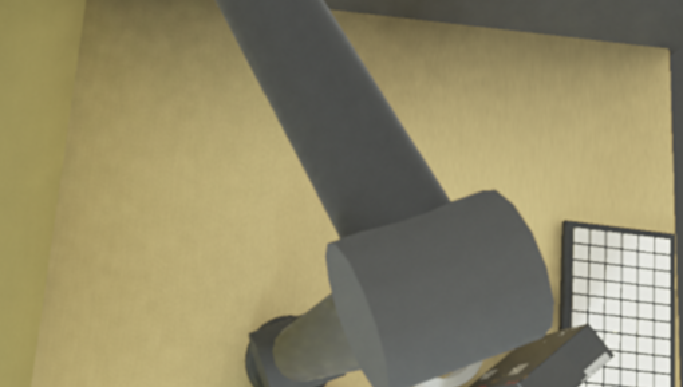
Prompt: depth check: pixel x=555, y=239 vs the box at pixel x=543, y=372, which is farther
Response: Pixel x=555, y=239

Prompt: depth check: pixel x=367, y=265 vs pixel x=406, y=110, which is farther
Response: Pixel x=406, y=110

Prompt: depth check: pixel x=316, y=139 vs pixel x=466, y=253, which is farther
Response: Pixel x=316, y=139

Prompt: Now find how far pixel x=615, y=85 is from the box at pixel x=543, y=372.
Response: About 0.429 meters

